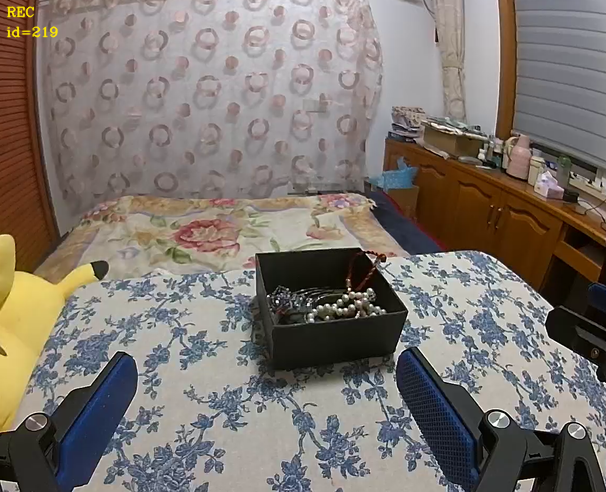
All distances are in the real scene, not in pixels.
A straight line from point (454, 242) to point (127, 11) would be 2.449 m long.
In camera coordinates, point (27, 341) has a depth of 0.399 m.
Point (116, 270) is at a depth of 0.857 m.
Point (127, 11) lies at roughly 1.426 m from the camera.
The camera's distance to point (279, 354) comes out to 0.273 m.
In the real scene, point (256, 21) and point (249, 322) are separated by 2.080 m, point to point.
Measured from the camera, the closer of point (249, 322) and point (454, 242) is point (249, 322).
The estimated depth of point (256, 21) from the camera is 1.719 m.
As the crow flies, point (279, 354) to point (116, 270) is 0.795 m.
